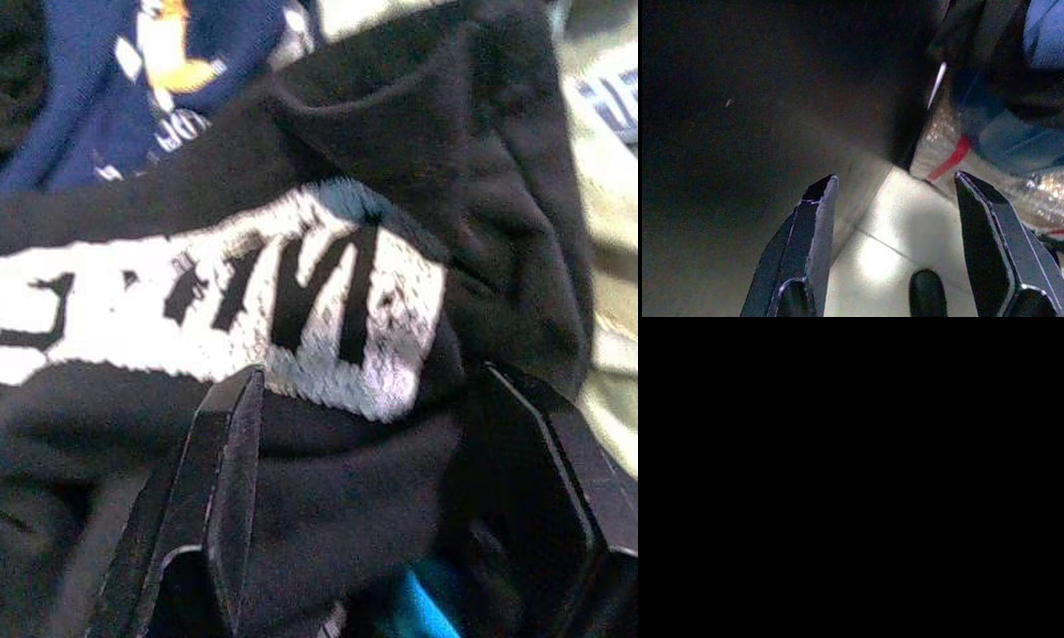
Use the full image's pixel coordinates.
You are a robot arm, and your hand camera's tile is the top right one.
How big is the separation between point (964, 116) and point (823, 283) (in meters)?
0.397

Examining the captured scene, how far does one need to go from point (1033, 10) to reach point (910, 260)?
0.594 metres

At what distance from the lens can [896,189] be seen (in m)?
0.692

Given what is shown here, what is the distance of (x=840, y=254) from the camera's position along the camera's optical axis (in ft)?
2.194

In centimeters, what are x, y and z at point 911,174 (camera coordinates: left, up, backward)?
(-12.3, -3.4, -69.7)

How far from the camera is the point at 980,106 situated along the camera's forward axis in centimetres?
38.5

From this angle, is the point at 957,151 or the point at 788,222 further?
the point at 957,151

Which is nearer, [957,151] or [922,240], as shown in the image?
[957,151]

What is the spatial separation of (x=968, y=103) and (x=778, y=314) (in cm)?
39.8

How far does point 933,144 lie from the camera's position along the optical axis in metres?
0.464

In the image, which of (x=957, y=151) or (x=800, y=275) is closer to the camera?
(x=800, y=275)

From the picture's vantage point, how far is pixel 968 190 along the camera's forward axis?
0.328 ft

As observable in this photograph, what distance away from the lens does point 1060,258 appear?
24.91 inches

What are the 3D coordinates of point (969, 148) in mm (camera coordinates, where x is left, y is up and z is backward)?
(-159, 13, -445)

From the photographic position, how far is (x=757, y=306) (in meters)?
0.067

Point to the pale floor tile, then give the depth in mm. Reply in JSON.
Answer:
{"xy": [884, 258], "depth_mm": 660}

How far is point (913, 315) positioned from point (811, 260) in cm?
62.2

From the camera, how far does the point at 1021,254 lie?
0.242 ft
